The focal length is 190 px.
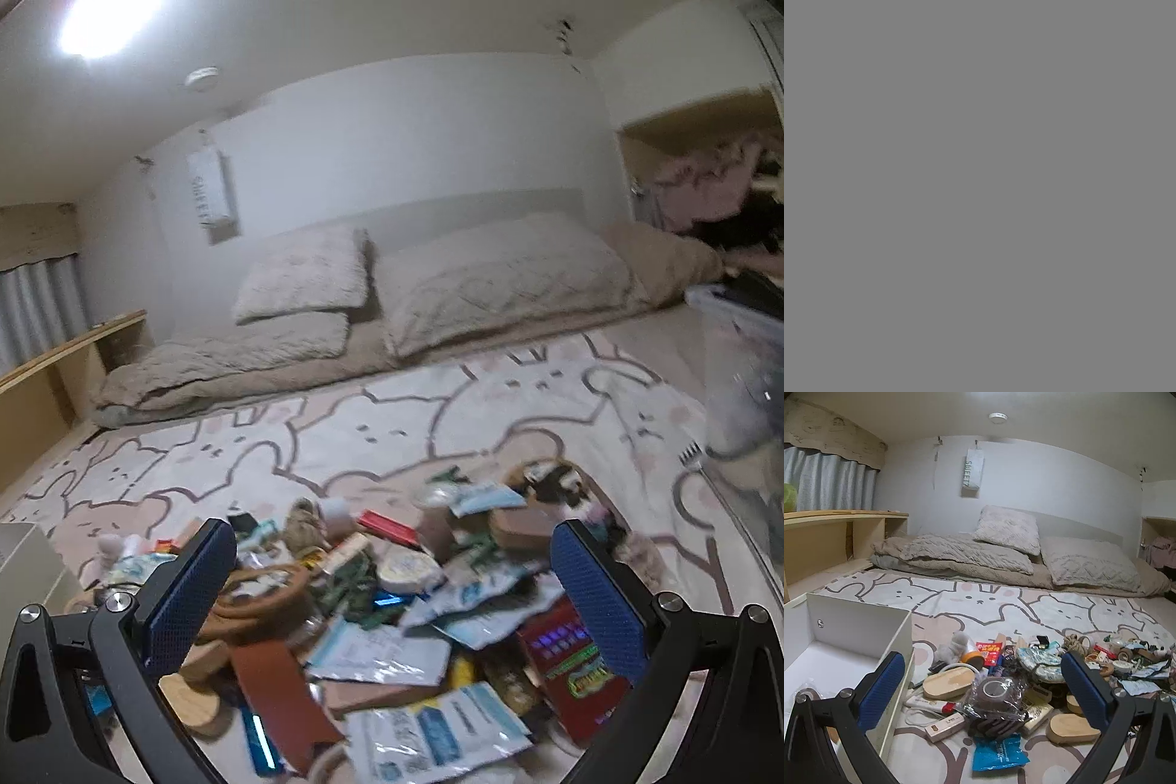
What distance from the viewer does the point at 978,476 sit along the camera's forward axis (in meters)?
1.067

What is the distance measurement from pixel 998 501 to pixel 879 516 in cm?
77.9

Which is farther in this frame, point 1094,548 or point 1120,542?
point 1120,542

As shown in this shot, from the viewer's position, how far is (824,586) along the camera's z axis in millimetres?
528

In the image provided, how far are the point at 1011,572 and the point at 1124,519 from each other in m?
1.211

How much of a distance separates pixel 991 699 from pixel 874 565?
0.956 metres

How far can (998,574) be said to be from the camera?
887mm

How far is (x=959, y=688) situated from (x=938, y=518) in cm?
122.7

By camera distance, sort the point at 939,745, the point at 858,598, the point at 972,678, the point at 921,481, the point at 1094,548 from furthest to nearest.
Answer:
the point at 921,481
the point at 1094,548
the point at 858,598
the point at 972,678
the point at 939,745

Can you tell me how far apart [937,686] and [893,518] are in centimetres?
131.6

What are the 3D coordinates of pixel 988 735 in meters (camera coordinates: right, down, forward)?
(0.010, 0.175, 0.173)

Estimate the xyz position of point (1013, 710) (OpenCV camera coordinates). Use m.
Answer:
(0.035, 0.130, 0.165)

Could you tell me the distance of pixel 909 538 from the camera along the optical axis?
3.201 ft

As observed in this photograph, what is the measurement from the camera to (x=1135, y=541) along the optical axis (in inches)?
47.37

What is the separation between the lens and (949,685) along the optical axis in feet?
0.845

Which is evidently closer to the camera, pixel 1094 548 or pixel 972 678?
pixel 972 678

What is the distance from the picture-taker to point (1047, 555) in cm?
105.3

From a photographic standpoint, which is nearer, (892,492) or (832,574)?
(832,574)

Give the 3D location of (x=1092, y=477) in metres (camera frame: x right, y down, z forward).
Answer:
(0.872, -0.881, 1.072)

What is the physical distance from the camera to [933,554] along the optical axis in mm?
875

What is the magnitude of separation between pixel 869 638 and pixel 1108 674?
1.441ft

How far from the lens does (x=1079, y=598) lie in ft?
2.459

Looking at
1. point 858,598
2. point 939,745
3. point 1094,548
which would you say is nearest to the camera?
point 939,745
